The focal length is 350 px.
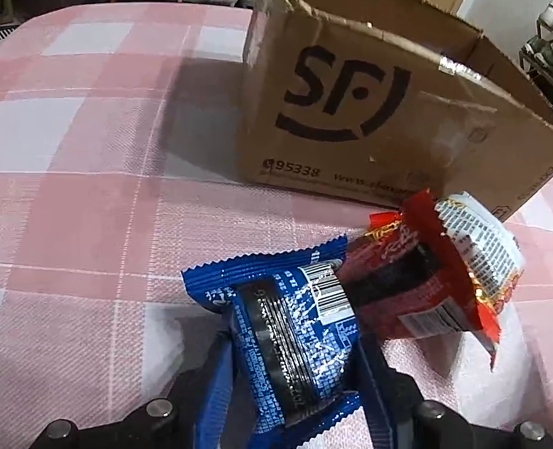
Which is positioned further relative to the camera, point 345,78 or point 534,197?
point 534,197

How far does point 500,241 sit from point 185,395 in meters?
0.188

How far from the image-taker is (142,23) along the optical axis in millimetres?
362

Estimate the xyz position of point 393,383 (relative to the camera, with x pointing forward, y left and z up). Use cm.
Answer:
(8.4, -3.2, -4.2)

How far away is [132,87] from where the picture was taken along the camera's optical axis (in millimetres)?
273

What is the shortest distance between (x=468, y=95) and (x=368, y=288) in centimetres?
11.9

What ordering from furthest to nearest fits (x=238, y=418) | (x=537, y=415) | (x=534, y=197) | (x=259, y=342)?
1. (x=534, y=197)
2. (x=537, y=415)
3. (x=238, y=418)
4. (x=259, y=342)

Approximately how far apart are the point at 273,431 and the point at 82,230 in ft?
0.497

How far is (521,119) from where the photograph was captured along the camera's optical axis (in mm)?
169

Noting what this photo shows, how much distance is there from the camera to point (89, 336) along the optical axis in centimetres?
14.8

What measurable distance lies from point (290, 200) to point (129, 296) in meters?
0.121

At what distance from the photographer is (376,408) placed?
0.082 metres

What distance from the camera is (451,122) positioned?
180 millimetres

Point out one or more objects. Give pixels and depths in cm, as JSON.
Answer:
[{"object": "open cardboard SF box", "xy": [362, 107], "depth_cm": 17.8}, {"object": "pink checked tablecloth", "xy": [40, 214], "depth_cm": 18.1}, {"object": "dark red snack packet", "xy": [410, 294], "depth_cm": 14.5}, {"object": "blue cookie packet", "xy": [282, 344], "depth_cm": 11.4}]

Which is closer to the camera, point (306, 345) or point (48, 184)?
point (306, 345)

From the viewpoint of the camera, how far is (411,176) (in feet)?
0.727

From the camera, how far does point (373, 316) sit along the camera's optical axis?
0.159m

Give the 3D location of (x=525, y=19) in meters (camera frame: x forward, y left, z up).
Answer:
(1.752, -1.780, 1.575)
